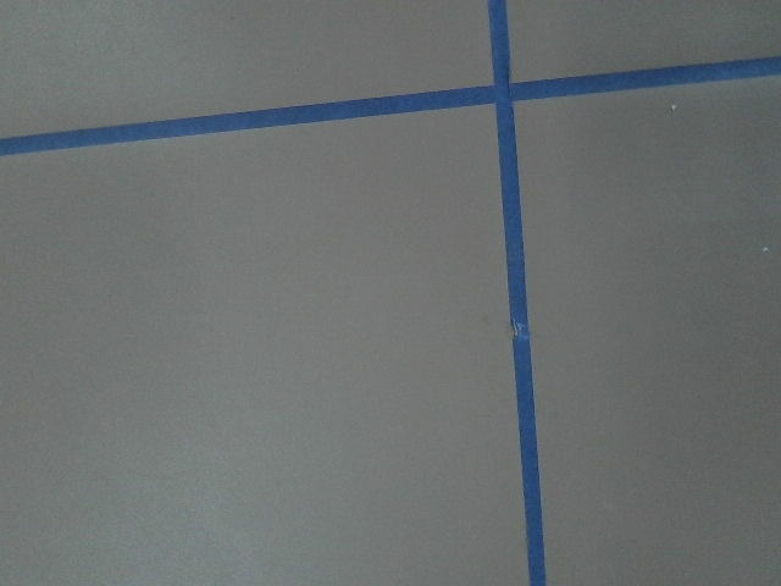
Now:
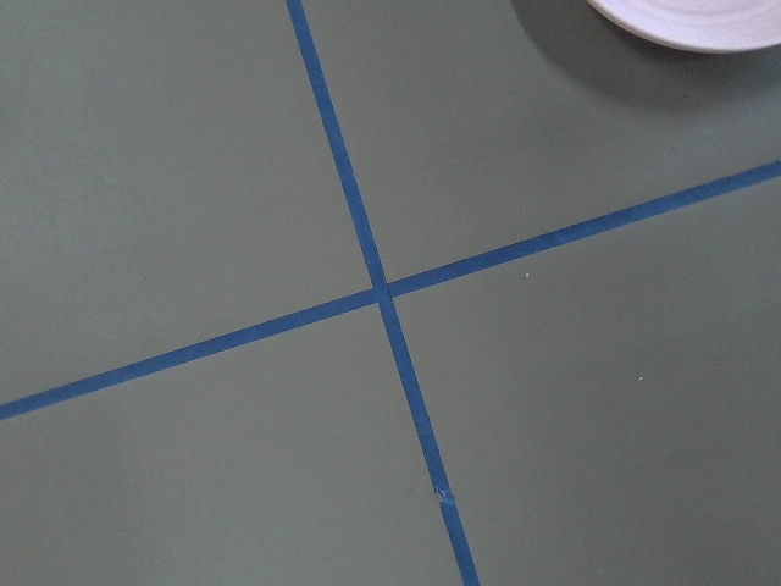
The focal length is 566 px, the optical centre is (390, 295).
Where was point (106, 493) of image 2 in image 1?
[152, 255]
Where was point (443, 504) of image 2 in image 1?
[517, 338]
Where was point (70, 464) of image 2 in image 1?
[115, 216]
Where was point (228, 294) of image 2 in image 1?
[326, 58]
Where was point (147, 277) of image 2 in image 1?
[234, 18]
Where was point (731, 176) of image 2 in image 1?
out of view
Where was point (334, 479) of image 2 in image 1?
[405, 289]
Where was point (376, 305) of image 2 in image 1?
[493, 106]
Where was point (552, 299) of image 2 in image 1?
[693, 141]
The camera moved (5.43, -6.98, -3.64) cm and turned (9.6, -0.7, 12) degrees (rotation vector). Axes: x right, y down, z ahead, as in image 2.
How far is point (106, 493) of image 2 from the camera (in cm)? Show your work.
Match in image 1: (152, 255)
Lens distortion: small
Without the rotation = (152, 255) rotated by (-9.6, 0.7, -12) degrees = (165, 399)
Parallax in y = 399 - 493 = -94 px
Pixels from centre = 399 - 295 = 104 px
Depth = (focal length * move down - pixels from centre * move ahead) / parallax = (566 * (-6.98) - 104 * (-3.64)) / (-94) = (-3950.68 - (-378.56)) / (-94) = -3572.12 / (-94) = 38.0 cm
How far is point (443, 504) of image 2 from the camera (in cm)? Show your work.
Match in image 1: (517, 338)
Lens distortion: small
Without the rotation = (517, 338) rotated by (-9.6, 0.7, -12) degrees = (544, 406)
Parallax in x = 544 - 443 = 101 px
Pixels from centre = 544 - 390 = 154 px
Depth = (focal length * move right - pixels from centre * move ahead) / parallax = (566 * 5.43 - 154 * (-3.64)) / 101 = (3073.38 - (-560.56)) / 101 = 3633.94 / 101 = 36.0 cm
